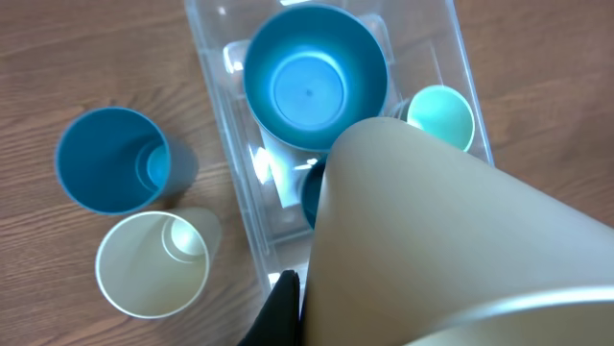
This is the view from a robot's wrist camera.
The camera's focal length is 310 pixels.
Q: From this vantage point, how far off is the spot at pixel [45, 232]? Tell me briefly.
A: Roughly 40.2cm.
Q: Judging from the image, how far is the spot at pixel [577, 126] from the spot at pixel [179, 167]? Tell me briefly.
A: Somewhere around 61.0cm.
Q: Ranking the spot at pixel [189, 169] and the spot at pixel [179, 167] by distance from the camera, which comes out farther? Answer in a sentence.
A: The spot at pixel [189, 169] is the more distant one.
